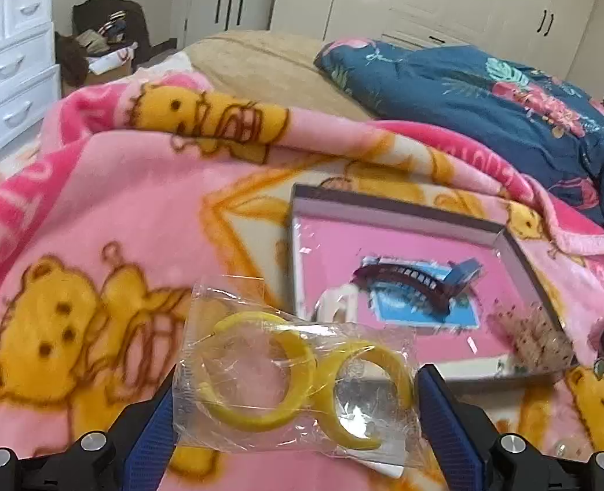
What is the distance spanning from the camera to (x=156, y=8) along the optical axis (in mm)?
2328

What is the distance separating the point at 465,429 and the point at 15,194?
0.369 metres

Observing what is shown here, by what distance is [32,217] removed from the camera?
26.9cm

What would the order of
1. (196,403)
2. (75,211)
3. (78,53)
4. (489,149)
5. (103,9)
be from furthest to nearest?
1. (103,9)
2. (78,53)
3. (489,149)
4. (75,211)
5. (196,403)

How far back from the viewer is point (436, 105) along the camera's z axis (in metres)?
0.629

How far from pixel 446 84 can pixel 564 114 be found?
265 mm

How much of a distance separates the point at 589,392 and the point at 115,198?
0.594 metres

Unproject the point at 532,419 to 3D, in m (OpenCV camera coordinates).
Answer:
(0.227, 0.163, 0.263)

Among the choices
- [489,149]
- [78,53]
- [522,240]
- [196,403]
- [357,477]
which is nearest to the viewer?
[196,403]

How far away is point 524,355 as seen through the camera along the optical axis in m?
0.289

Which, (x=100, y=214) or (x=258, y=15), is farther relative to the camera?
(x=258, y=15)

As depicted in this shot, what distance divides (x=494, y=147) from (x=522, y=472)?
657mm

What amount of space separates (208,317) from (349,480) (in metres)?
0.177

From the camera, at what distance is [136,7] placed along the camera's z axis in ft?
5.273

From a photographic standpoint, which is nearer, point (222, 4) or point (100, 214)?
point (100, 214)

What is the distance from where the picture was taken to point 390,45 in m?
0.963

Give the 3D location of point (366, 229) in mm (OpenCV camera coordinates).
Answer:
(76, -19, 417)

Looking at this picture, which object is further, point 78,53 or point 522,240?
point 78,53

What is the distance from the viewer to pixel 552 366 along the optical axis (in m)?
0.283

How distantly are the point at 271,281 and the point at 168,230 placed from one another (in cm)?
11.8

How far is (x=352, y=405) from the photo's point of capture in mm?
100

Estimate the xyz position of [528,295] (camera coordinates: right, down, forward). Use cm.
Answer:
(28.5, 5.5, 38.1)

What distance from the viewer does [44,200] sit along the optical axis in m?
0.278
